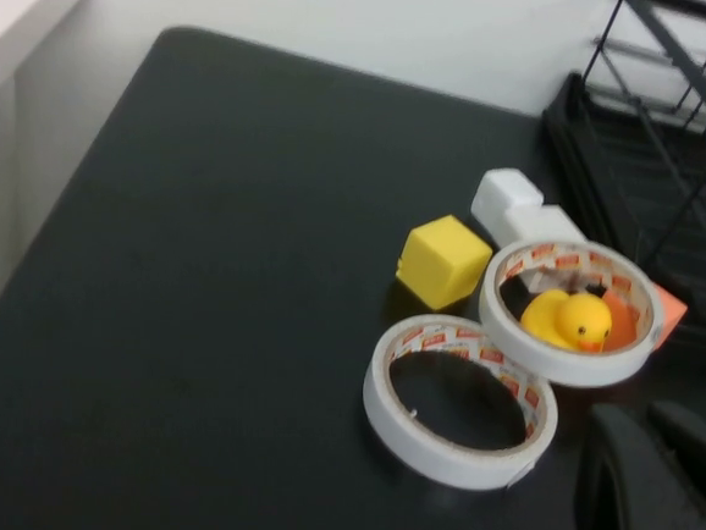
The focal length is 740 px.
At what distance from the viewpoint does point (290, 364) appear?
1.207 feet

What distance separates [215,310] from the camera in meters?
0.385

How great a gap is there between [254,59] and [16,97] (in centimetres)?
24.6

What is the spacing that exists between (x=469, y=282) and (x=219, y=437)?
0.178 meters

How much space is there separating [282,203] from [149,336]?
14.7cm

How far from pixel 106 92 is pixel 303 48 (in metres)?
0.192

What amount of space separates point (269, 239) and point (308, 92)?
0.205 meters

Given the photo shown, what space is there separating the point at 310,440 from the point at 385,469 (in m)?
0.036

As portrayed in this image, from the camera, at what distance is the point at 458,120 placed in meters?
0.632

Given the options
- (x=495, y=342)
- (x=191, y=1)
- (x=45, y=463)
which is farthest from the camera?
(x=191, y=1)

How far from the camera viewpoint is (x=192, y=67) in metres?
0.586

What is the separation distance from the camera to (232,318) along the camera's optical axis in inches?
15.12

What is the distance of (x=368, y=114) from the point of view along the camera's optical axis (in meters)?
0.601

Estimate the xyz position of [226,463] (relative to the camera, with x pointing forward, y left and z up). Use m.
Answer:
(0.315, 0.054, -0.085)

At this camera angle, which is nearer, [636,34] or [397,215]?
[397,215]

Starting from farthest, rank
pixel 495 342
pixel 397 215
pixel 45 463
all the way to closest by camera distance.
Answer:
1. pixel 397 215
2. pixel 495 342
3. pixel 45 463

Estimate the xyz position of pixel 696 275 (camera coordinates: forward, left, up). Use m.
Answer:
(0.492, -0.227, -0.007)

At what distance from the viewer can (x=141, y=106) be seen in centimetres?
52.4

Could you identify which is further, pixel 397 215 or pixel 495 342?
pixel 397 215

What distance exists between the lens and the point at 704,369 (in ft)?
1.454

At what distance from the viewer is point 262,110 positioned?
1.841 feet

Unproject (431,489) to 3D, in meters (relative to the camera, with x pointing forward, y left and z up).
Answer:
(0.331, -0.035, -0.101)
